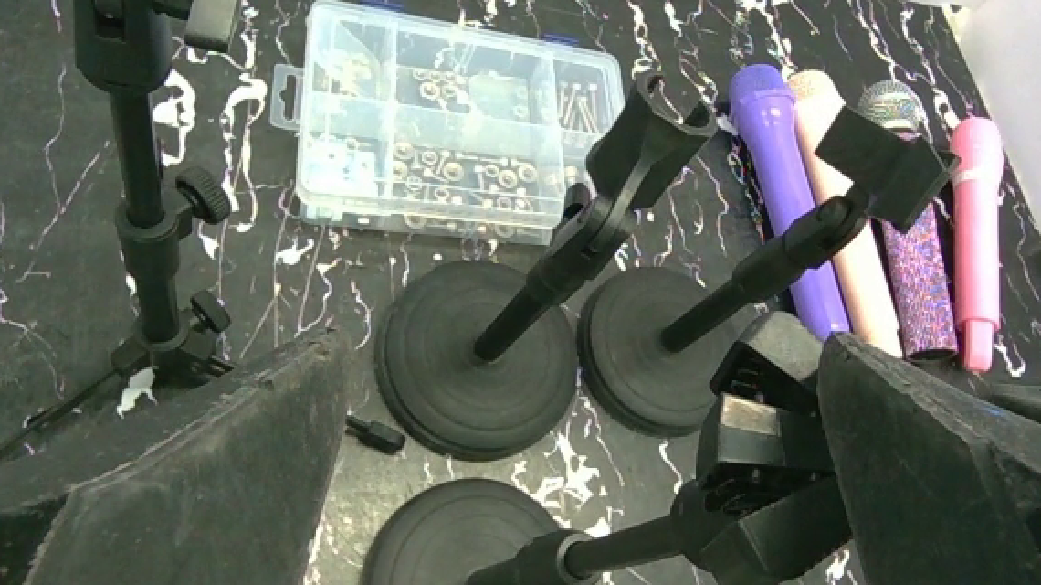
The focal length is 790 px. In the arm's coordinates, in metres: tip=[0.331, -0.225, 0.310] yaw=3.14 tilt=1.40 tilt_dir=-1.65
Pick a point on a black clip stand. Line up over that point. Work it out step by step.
Black clip stand: pixel (475, 357)
Where the gripper would land: (351, 561)
Gap right in the picture ≈ 0.049 m
Gap up in the picture ≈ 0.106 m
Picture right, in the arm's axes = (cos(yaw), sin(yaw)) = (cos(3.14), sin(3.14)) = (-1.000, 0.002)
Picture up, in the arm's axes = (-sin(yaw), cos(yaw)) = (-0.002, -1.000)
Move = gap right × picture right + gap up × picture up = 0.049 × (-1.000, 0.002) + 0.106 × (-0.002, -1.000) = (-0.049, -0.106) m
New position = tip + move = (0.331, -0.225) + (-0.049, -0.106) = (0.282, -0.331) m
Length of the move = √((-0.049)² + (-0.106)²) = 0.117 m
Already lined up (within 0.02 m)? 0.117 ≥ 0.02, so no
